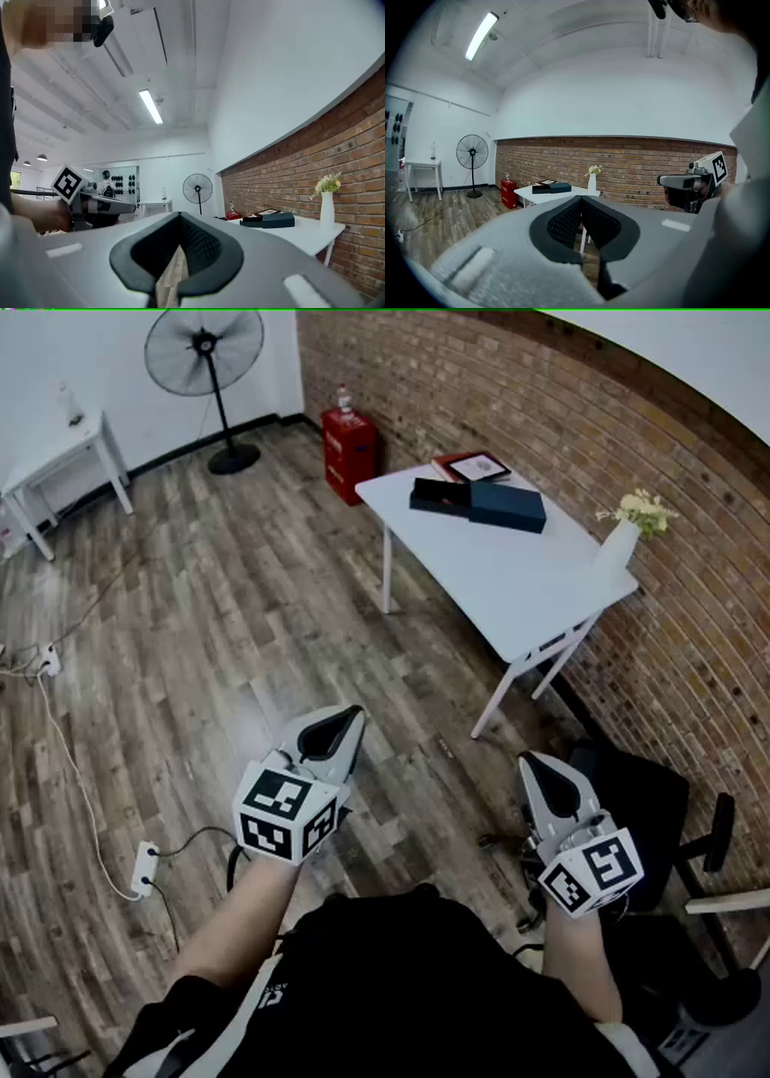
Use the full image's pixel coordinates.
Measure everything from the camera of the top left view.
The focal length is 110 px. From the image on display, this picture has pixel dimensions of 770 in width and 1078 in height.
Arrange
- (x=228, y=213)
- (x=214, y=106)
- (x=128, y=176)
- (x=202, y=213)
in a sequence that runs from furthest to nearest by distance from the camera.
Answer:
(x=128, y=176), (x=202, y=213), (x=214, y=106), (x=228, y=213)

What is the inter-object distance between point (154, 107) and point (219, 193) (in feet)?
9.710

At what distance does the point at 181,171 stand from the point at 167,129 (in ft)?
5.301

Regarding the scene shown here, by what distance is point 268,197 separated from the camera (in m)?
1.150

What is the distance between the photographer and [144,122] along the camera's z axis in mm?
3543

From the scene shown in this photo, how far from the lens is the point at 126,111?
2848 millimetres

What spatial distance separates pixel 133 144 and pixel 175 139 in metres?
1.597

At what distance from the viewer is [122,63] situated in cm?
116.8

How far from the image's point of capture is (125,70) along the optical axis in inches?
50.90

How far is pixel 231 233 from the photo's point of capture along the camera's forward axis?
0.064 metres

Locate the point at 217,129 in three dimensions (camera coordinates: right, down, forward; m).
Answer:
(0.611, -0.599, 2.662)

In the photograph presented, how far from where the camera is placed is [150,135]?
3.832 m

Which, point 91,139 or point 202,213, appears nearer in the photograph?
point 202,213

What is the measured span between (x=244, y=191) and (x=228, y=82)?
181.4 centimetres

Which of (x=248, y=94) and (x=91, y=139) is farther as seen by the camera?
(x=91, y=139)

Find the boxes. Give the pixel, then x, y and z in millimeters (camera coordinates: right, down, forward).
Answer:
[267,221], at (568, 489, 669)

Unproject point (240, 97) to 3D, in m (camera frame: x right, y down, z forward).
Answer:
(0.639, -0.741, 1.322)

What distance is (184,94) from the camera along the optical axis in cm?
244.1
